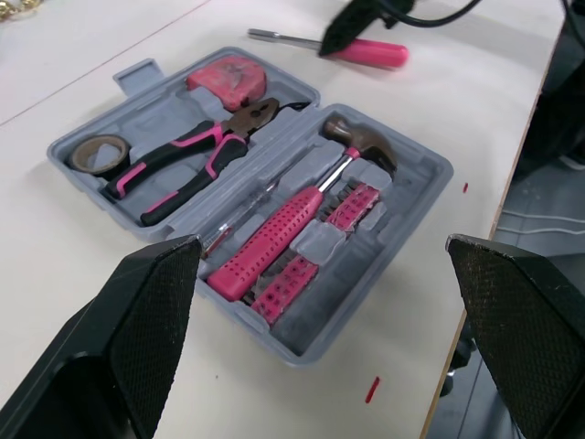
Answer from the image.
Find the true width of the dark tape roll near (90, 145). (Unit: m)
0.044 m
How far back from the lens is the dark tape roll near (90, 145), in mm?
278 mm
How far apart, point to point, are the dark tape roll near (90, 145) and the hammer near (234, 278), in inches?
6.5 in
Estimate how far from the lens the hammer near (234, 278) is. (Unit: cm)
21.8 cm
